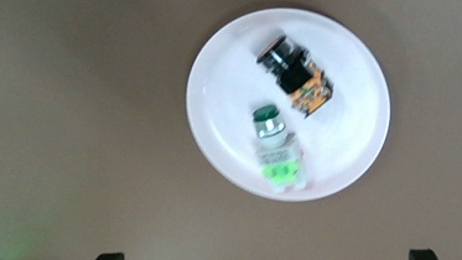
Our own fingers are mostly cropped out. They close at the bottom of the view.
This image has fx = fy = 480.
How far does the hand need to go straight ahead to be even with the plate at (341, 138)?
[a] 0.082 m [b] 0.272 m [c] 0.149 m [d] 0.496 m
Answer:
b
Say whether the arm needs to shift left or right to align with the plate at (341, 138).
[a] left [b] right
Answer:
b
